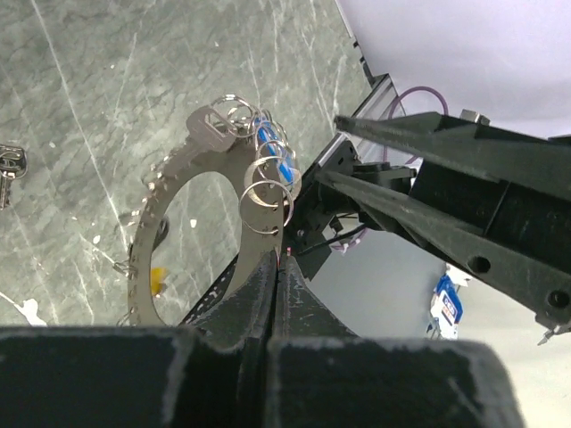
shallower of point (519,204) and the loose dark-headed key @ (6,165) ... point (519,204)
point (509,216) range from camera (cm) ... 17.7
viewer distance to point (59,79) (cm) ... 35.5
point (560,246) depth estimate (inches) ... 6.4
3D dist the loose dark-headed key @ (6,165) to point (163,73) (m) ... 0.179
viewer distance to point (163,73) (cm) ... 42.4
